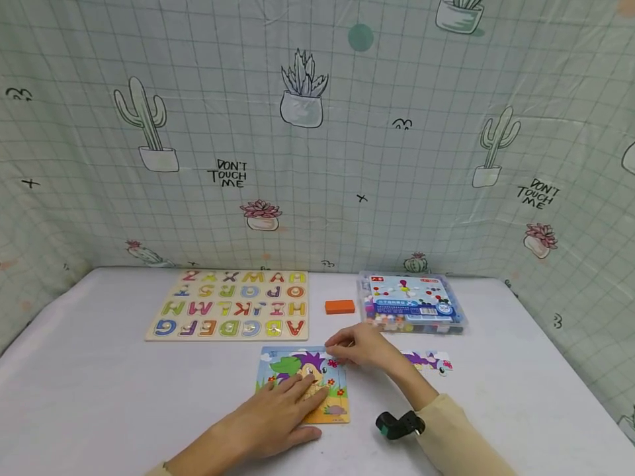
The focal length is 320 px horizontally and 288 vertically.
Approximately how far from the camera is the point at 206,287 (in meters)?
0.716

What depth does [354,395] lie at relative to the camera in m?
0.522

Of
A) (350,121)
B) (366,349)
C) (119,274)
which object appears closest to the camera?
(366,349)

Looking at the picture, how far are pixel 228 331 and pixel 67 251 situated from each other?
40.0 cm

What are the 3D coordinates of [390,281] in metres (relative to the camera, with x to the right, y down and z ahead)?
(0.166, 0.111, 0.725)

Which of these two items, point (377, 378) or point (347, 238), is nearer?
point (377, 378)

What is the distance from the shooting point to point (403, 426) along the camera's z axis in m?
0.425

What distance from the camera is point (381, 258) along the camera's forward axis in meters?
0.746

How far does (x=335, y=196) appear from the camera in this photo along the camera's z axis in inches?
25.39

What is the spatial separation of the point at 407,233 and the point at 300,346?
34.2 centimetres

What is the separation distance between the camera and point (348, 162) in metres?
0.597

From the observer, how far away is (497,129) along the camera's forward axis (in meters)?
0.571

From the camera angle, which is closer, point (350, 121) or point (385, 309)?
point (350, 121)

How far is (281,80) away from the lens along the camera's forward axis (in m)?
0.515

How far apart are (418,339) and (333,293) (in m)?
0.208

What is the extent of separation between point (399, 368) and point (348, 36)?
54.3cm

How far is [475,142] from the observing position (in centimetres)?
57.6

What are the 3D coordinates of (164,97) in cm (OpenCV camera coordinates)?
(-23.7, -24.2, 51.5)

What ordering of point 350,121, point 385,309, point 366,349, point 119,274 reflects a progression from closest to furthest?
1. point 366,349
2. point 350,121
3. point 385,309
4. point 119,274

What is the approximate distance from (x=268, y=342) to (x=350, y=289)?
0.770 ft

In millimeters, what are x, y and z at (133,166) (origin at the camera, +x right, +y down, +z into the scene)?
(-318, -137, 575)

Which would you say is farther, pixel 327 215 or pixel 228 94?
pixel 327 215

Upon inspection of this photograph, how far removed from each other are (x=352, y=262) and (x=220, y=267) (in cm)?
31.1
